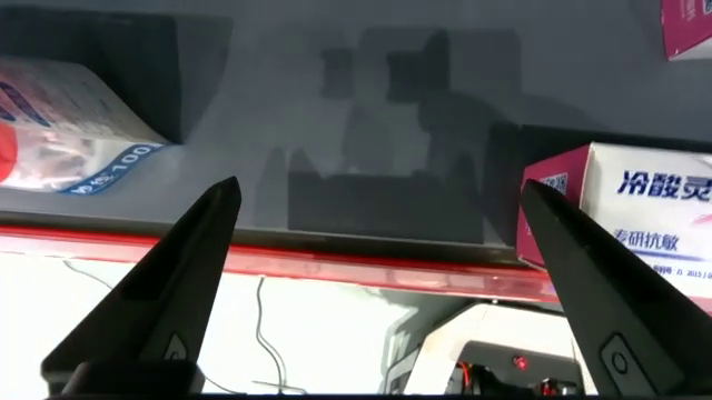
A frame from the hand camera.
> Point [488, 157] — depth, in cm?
Roughly 17.4 centimetres.
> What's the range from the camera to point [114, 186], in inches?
Approximately 7.7 inches.
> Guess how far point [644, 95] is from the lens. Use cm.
About 16.8 centimetres.
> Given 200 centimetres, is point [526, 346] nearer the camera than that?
yes
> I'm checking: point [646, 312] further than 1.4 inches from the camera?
yes
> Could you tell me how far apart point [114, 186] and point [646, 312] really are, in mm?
About 228 millimetres.
